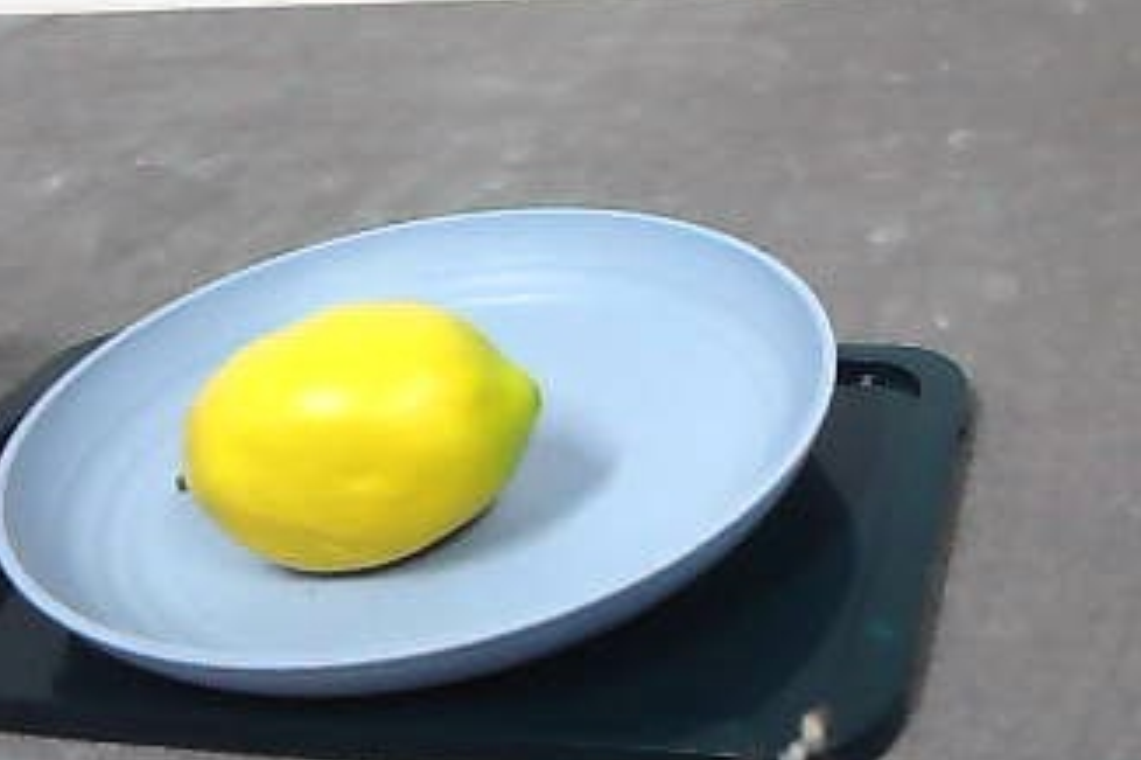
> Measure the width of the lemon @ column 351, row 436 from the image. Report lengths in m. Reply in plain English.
The width of the lemon @ column 351, row 436 is 0.069 m.
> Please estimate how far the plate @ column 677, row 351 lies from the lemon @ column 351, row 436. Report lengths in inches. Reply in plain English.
The plate @ column 677, row 351 and the lemon @ column 351, row 436 are 4.3 in apart.
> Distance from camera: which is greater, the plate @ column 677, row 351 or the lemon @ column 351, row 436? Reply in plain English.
Of the plate @ column 677, row 351 and the lemon @ column 351, row 436, the more remote from the camera is the plate.
